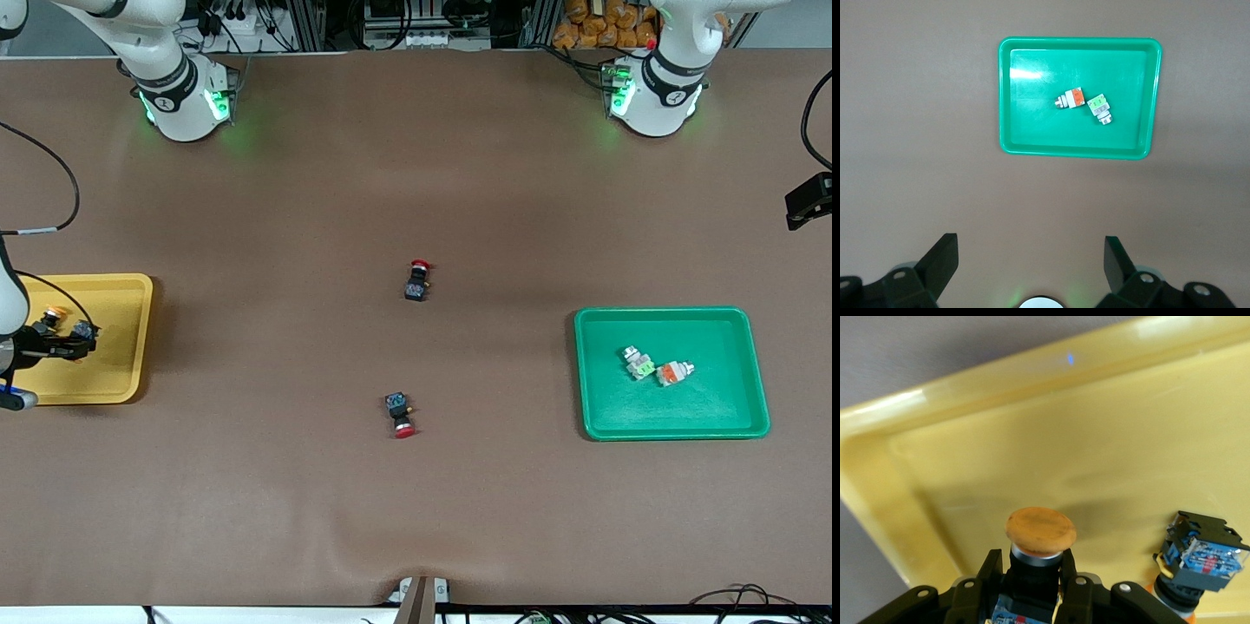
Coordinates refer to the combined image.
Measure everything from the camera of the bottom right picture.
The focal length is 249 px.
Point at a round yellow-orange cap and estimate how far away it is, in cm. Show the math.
Position in the image: (1040, 531)
Edge pixels: (1006, 523), (1075, 540)
Span in pixels = √((1075 - 1006)² + (540 - 523)²) = 71 px
Actual span ≈ 3.8 cm
Depth = focal length × actual span / span in pixels = 249 × 3.8 / 71 = 13.3 cm
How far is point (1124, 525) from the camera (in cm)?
17.9
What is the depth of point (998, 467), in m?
0.168
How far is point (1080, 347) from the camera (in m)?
0.110
